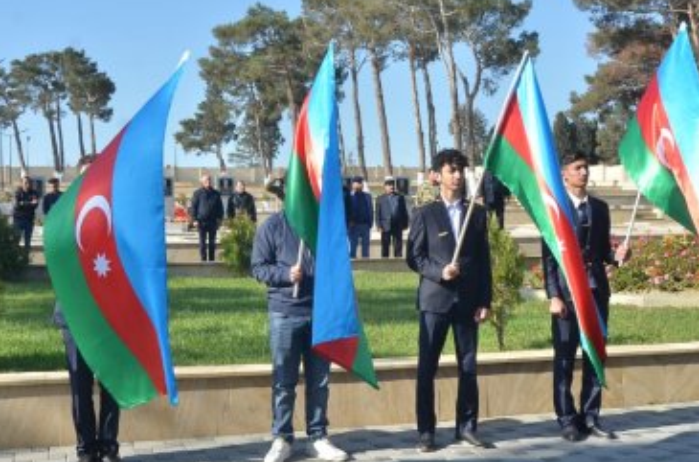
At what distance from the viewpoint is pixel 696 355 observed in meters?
8.55

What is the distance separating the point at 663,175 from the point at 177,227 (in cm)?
3558

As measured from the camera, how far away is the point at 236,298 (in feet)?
46.2

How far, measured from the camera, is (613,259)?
7.37 m

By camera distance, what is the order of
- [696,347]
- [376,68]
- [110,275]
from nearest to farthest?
[110,275] < [696,347] < [376,68]

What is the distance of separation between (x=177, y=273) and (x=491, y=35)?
42650 mm

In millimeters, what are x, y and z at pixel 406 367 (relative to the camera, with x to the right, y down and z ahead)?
(403, 954, 7799)

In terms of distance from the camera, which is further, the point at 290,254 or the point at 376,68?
the point at 376,68

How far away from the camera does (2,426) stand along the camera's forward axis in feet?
23.5

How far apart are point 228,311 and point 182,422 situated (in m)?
5.11

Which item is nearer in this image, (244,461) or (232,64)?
(244,461)

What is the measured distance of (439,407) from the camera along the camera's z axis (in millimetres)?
7951

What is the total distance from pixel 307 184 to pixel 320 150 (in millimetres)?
222

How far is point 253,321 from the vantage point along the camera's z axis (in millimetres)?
11650

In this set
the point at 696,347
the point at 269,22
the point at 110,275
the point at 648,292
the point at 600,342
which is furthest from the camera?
the point at 269,22

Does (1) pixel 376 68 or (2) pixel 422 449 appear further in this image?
(1) pixel 376 68

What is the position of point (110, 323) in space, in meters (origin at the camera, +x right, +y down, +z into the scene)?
(-1.20, 0.46, 5.54)

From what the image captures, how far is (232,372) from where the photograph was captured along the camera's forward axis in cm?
747

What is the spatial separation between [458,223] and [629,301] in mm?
6761

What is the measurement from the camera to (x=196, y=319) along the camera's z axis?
11.8 metres

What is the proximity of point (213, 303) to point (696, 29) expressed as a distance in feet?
135

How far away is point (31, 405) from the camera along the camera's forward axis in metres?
7.21

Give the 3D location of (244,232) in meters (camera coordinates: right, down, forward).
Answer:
(-1.65, 0.03, 17.35)
